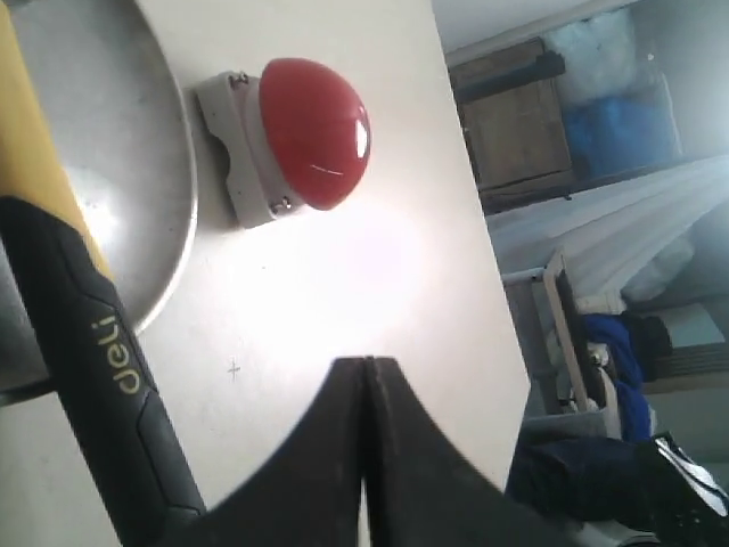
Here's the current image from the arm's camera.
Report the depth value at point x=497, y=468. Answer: 68.9 centimetres
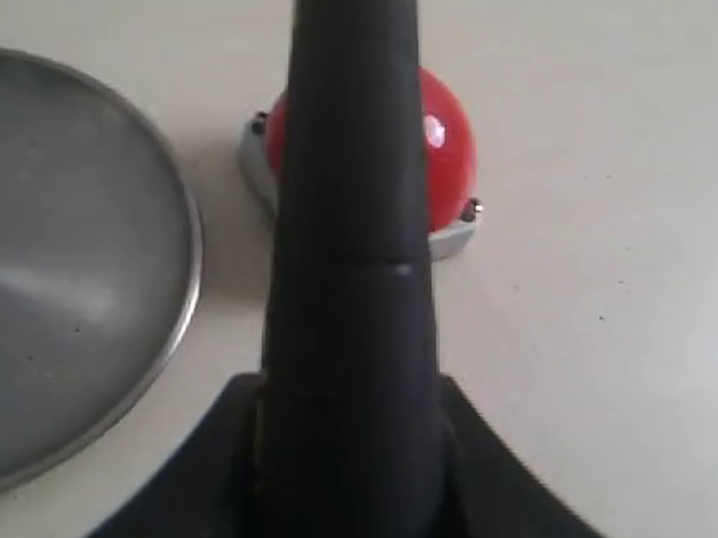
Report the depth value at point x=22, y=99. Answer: 35.5 centimetres
